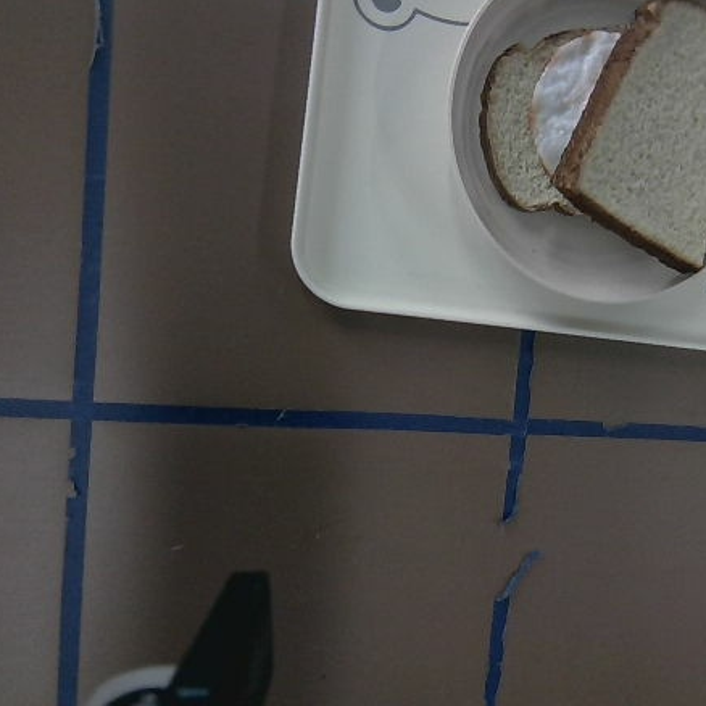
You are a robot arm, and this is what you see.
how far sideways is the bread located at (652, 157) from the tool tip Right: 102 mm.
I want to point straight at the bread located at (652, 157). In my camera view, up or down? Up.
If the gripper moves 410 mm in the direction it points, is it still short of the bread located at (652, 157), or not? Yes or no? No.
